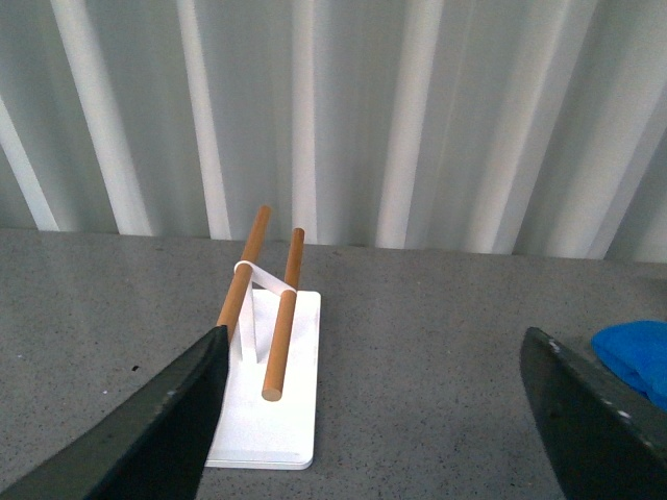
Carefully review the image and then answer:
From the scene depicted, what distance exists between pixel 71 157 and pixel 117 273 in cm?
22.3

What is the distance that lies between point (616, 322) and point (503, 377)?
0.711 ft

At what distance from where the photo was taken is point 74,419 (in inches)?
15.61

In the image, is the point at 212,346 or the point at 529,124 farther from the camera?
the point at 529,124

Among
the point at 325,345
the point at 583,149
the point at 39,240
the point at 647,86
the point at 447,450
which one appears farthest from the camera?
the point at 39,240

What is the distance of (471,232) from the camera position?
2.314 ft

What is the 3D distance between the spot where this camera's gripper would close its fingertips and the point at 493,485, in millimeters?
334

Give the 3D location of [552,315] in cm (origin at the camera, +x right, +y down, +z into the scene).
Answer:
(29.8, 7.9, 56.0)

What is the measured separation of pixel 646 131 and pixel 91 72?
76.5 centimetres

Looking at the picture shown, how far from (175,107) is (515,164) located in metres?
0.507

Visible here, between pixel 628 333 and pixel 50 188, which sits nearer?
pixel 628 333

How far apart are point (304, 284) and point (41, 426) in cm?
33.8

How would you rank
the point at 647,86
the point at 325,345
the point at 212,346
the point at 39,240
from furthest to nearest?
the point at 39,240 → the point at 647,86 → the point at 325,345 → the point at 212,346

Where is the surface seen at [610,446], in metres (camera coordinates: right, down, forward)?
(0.048, 0.033, 0.072)

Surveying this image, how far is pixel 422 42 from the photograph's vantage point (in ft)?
1.713

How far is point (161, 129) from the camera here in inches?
24.90

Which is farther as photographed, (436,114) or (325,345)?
(436,114)

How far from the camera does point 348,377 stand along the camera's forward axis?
1.486ft

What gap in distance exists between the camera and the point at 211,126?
22.90 inches

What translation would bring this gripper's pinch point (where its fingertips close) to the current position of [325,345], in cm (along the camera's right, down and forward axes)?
(-1.9, 8.7, 39.3)

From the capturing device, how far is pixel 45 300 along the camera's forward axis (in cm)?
55.0

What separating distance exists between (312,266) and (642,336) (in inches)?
17.21

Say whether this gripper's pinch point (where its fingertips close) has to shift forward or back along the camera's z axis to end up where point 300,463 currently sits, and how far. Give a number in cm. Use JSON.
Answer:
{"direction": "forward", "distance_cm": 26.0}

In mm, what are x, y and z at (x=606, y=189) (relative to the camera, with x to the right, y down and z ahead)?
(412, -102, 621)

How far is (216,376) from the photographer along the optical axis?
0.292ft

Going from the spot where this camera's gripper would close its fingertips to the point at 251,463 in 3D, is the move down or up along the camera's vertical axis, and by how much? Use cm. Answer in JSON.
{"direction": "down", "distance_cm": 16.1}

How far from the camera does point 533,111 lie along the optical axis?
56.3cm
